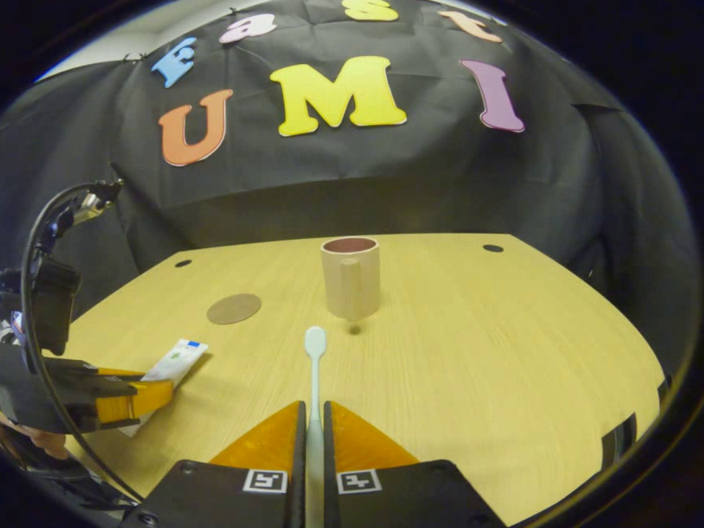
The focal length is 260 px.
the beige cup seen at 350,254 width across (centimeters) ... 7
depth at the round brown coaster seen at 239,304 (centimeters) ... 41
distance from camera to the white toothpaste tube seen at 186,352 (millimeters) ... 288
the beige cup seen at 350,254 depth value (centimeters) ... 29
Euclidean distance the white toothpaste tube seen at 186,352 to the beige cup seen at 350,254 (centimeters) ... 24
